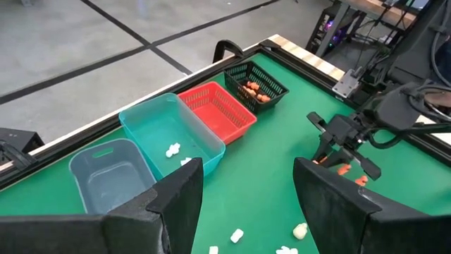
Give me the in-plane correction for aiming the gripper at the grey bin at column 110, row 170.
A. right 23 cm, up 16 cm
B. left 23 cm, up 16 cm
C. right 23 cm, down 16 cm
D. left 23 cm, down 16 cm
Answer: D
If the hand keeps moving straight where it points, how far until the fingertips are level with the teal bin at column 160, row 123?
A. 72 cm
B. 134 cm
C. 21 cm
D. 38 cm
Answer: D
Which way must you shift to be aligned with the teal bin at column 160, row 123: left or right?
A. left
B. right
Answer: A
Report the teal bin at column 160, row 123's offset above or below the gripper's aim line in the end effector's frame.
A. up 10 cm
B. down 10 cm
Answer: B
